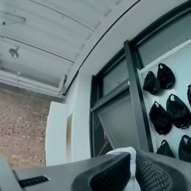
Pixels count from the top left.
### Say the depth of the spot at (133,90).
Approx. 81.0 centimeters.

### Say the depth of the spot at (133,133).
Approx. 95.4 centimeters.

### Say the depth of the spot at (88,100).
Approx. 167.4 centimeters.

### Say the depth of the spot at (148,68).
Approx. 85.4 centimeters.

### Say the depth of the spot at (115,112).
Approx. 125.3 centimeters.

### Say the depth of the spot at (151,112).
Approx. 62.1 centimeters.

